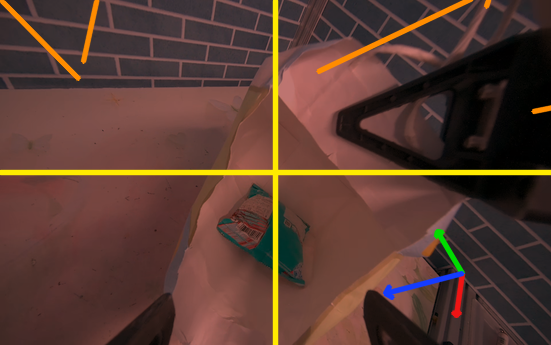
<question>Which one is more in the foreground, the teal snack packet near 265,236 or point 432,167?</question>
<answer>point 432,167</answer>
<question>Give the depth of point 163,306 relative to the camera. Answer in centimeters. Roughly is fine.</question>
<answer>8</answer>
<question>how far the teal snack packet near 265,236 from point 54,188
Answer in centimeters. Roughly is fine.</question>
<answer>29</answer>
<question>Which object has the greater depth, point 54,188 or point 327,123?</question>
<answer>point 54,188</answer>
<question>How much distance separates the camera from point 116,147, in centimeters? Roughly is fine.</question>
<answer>32</answer>
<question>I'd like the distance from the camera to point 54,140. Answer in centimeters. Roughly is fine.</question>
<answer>29</answer>
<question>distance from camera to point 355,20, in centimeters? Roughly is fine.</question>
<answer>51</answer>
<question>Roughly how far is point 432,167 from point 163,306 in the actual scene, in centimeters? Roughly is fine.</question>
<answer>15</answer>
